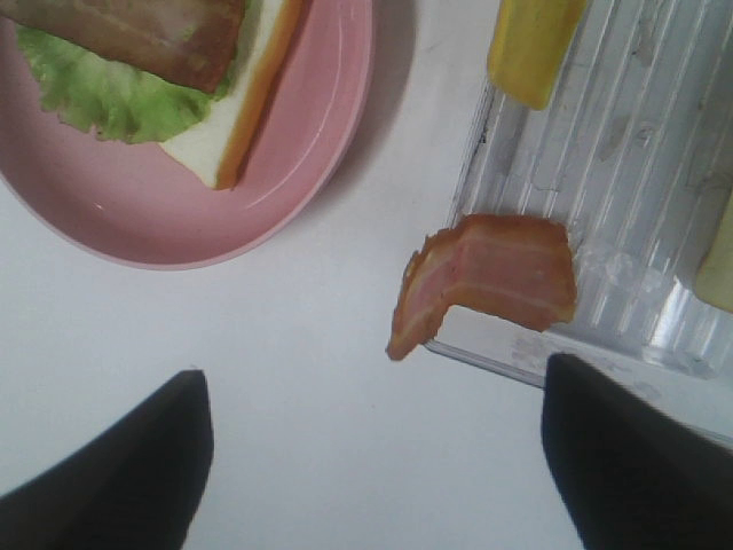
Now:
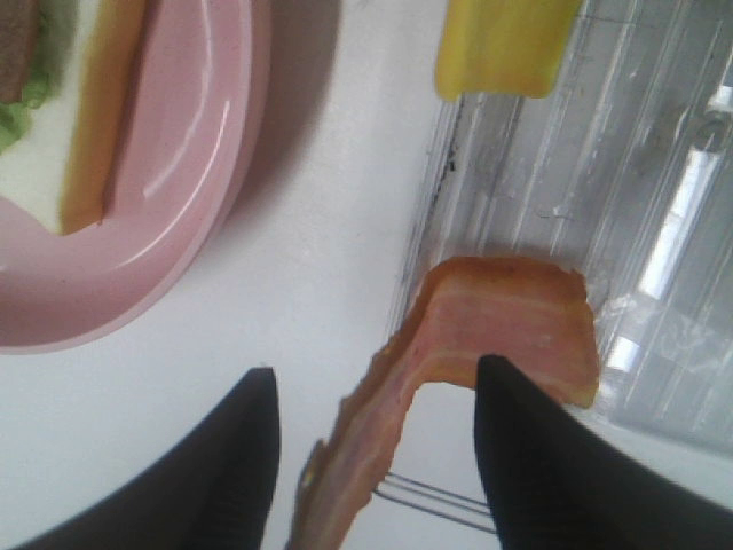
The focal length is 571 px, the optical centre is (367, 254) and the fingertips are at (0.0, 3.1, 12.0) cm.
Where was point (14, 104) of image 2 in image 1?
[208, 96]
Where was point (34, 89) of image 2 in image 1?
[221, 88]
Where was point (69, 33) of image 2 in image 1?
[246, 56]
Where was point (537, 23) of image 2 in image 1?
[536, 61]
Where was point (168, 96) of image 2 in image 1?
[295, 103]
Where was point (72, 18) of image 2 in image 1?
[251, 47]
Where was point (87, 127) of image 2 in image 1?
[245, 116]
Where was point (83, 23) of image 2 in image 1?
[256, 50]
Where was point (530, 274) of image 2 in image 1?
[530, 227]
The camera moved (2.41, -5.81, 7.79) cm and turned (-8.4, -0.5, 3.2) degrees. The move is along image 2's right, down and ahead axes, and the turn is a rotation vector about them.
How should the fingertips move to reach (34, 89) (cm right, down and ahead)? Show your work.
Match in image 1: (221, 88)
Lens distortion: small
Corrected for the turn = (221, 88) rotated by (8.4, 0.5, -3.2) degrees = (207, 2)
Shift in x = 207 - 34 = 173 px
Pixels from centre = 207 - 367 = -160 px
Depth = (focal length * move right - pixels from centre * move ahead) / shift = (571 * 2.41 - (-160) * 7.79) / 173 = (1376.11 - (-1246.4)) / 173 = 2622.51 / 173 = 15.2 cm
Right of the camera ~ -8.7 cm
Down from the camera ~ -4.3 cm
Offset = (right, down, depth) - fingertips = (-8.7, -4.3, 15.2) - (0.0, 3.1, 12.0) = (-8.7, -7.4, 3.2) cm
Between the fingers? no
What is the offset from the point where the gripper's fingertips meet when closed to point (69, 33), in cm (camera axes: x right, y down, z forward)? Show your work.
Match in image 1: (246, 56)
Lens distortion: small
Corrected for the turn = (246, 56) rotated by (8.4, 0.5, -3.2) degrees = (230, -35)
Shift in x = 230 - 69 = 161 px
Pixels from centre = 230 - 367 = -137 px
Depth = (focal length * move right - pixels from centre * move ahead) / shift = (571 * 2.41 - (-137) * 7.79) / 161 = (1376.11 - (-1067.23)) / 161 = 2443.34 / 161 = 15.2 cm
Right of the camera ~ -7.8 cm
Down from the camera ~ -5.8 cm
Offset = (right, down, depth) - fingertips = (-7.8, -5.8, 15.2) - (0.0, 3.1, 12.0) = (-7.8, -8.9, 3.2) cm
Between the fingers? no
